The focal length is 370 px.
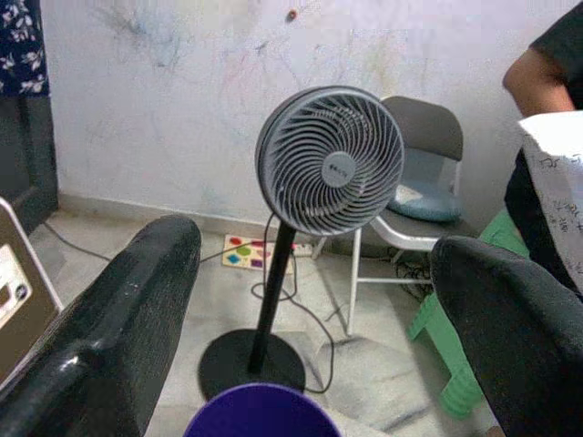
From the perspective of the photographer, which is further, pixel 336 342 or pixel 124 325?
pixel 336 342

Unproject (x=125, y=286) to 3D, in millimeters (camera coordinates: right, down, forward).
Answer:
(-29, 12, 64)

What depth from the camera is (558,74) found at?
0.758 metres

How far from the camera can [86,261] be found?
1.174m

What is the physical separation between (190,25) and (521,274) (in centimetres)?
128.8

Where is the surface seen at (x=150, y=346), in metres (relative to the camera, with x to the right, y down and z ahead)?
(-0.026, 0.024, 0.068)

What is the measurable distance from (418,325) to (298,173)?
0.829 meters

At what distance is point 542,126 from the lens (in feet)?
0.534

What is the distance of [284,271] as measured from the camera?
0.836m

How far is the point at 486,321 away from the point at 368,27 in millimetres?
1321

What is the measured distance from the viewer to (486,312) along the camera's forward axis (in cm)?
7.8

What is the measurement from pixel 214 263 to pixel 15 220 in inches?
40.46

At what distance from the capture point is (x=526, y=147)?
167 millimetres

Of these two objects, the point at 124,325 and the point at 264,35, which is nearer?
the point at 124,325

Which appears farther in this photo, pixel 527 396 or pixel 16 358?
pixel 16 358

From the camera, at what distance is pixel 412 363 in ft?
3.795

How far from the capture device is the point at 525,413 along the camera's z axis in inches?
2.61
